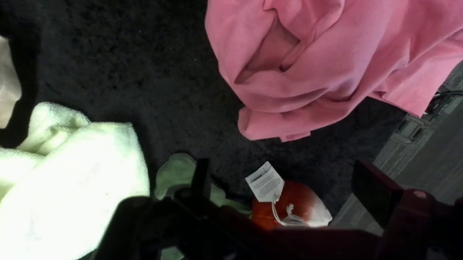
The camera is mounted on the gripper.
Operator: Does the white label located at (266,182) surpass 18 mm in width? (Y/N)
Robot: Y
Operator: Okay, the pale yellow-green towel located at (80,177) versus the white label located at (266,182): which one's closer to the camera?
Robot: Of the pale yellow-green towel located at (80,177) and the white label located at (266,182), nearest the camera position is the pale yellow-green towel.
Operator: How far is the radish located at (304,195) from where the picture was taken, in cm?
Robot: Along the camera's viewing axis, the radish located at (304,195) is 26.4 cm out.
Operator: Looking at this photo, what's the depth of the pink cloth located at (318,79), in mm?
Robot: In this image, the depth of the pink cloth located at (318,79) is roughly 191 mm.
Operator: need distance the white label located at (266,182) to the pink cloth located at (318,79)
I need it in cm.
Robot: The Euclidean distance from the white label located at (266,182) to the pink cloth located at (318,79) measures 12.9 cm.
